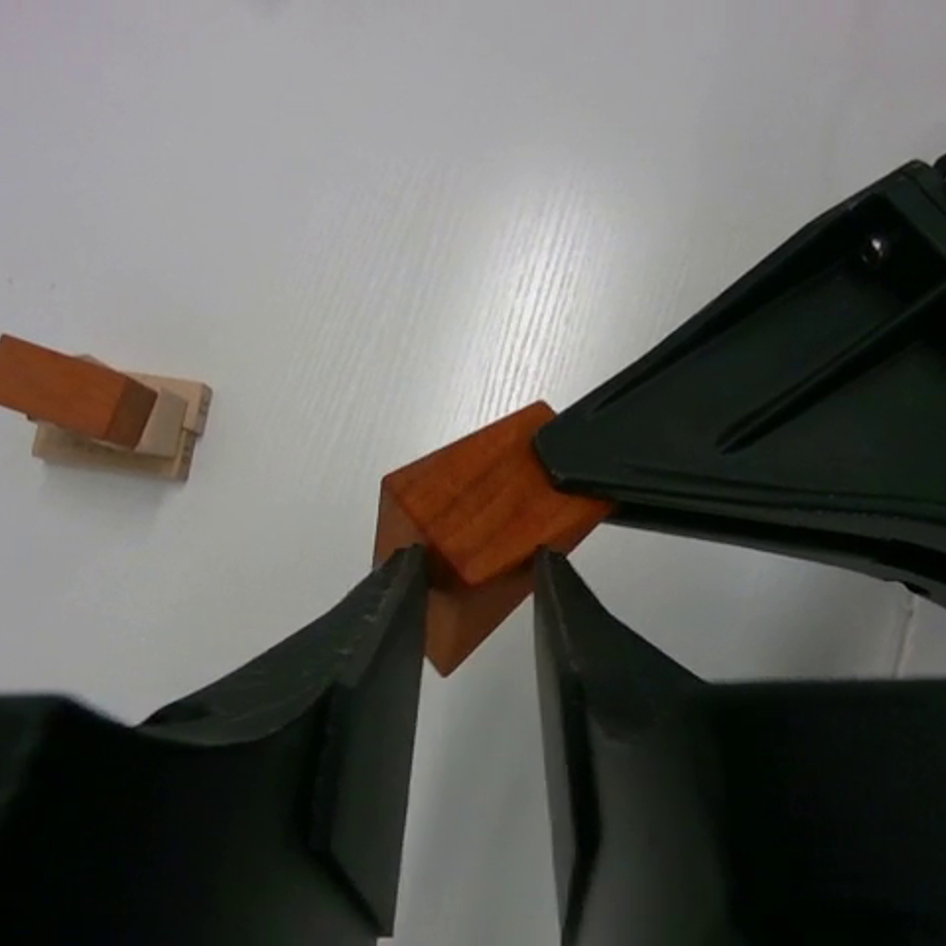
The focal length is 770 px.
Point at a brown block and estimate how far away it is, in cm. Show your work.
Pixel: (67, 393)
Endpoints: (56, 425), (79, 360)
Size in the image = √((79 − 56)² + (425 − 360)²) = 69 px
Physical size ≈ 2.9 cm
Depth = focal length × physical size ÷ size in the image = 770 × 2.9 ÷ 69 = 32.4 cm
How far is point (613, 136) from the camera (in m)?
0.423
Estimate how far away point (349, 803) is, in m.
0.082
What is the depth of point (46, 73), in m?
0.426
